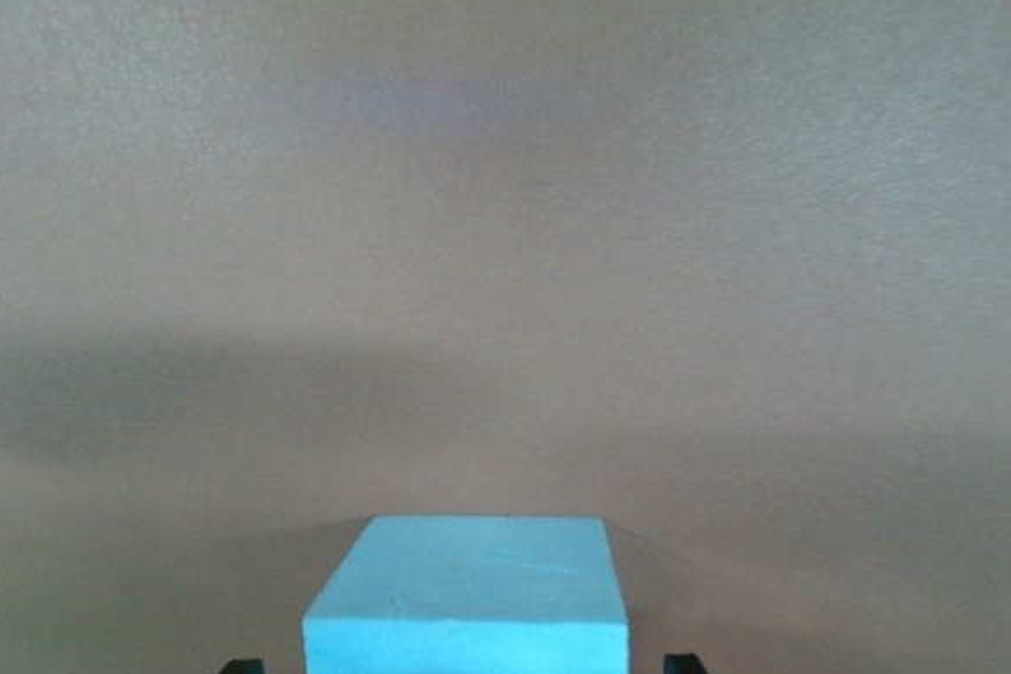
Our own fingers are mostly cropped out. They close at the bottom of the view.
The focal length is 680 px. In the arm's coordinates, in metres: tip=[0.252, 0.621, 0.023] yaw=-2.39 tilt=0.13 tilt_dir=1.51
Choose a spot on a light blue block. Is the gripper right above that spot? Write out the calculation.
Light blue block: at (467, 638)
Where the gripper would land: (467, 664)
Gap right in the image ≈ 0.005 m
Gap up in the image ≈ 0.026 m
Image right, in the arm's axes = (cos(yaw), sin(yaw)) = (cos(-2.39), sin(-2.39)) = (-0.731, -0.683)
Image up, in the arm's axes = (-sin(yaw), cos(yaw)) = (0.683, -0.731)
Move = gap right · image right + gap up · image up = 0.005 · (-0.731, -0.683) + 0.026 · (0.683, -0.731) = (0.014, -0.022) m
New position = tip + move = (0.252, 0.621) + (0.014, -0.022) = (0.266, 0.599) m
Distance to move = √(0.014² + (-0.022)²) = 0.026 m
Lined up (within 0.02 m)? 0.026 ≥ 0.02, so no
